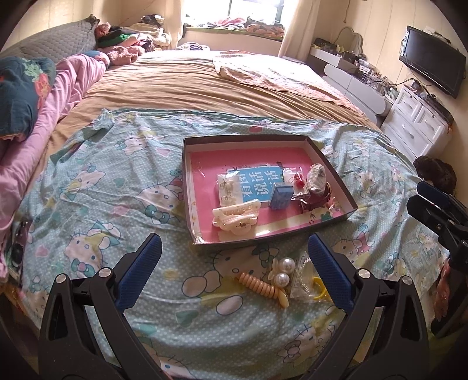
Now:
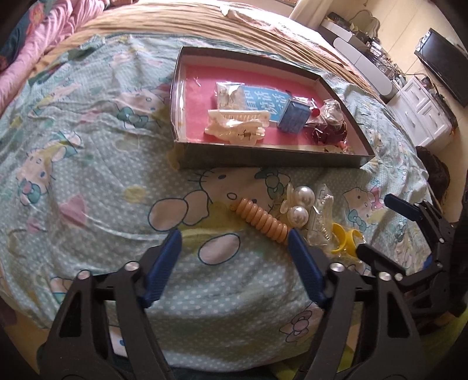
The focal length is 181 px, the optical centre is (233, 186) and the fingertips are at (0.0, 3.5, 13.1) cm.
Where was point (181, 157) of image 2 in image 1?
[198, 249]
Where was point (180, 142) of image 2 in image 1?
[197, 244]
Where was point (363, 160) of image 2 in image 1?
[347, 214]
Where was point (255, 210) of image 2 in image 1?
[251, 280]
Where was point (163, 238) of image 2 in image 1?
[193, 301]
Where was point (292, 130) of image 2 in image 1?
[280, 207]
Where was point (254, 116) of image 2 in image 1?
[247, 208]
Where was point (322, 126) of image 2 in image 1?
[306, 196]
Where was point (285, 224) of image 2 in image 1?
[273, 285]
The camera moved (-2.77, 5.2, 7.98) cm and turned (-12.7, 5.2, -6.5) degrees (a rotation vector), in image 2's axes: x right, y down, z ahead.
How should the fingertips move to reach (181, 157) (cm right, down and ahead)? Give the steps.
Match in image 1: (198, 249)
Lens distortion: too large to triangulate
Depth ≈ 15.3 cm
Right of the camera ≈ -4.6 cm
Down from the camera ≈ -2.6 cm
From the fingertips = (right, down, depth) - fingertips = (-4.6, -2.6, 15.3) - (0.0, 3.5, 13.1) = (-4.6, -6.1, 2.2) cm
If I closed now, would that point be between the fingertips? no
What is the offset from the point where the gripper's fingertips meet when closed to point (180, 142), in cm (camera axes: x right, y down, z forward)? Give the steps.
Match in image 1: (197, 244)
Lens distortion: too large to triangulate
Depth ≈ 13.6 cm
Right of the camera ≈ -4.2 cm
Down from the camera ≈ -3.5 cm
From the fingertips = (right, down, depth) - fingertips = (-4.2, -3.5, 13.6) - (0.0, 3.5, 13.1) = (-4.2, -7.0, 0.5) cm
If I closed now, would that point be between the fingertips? no
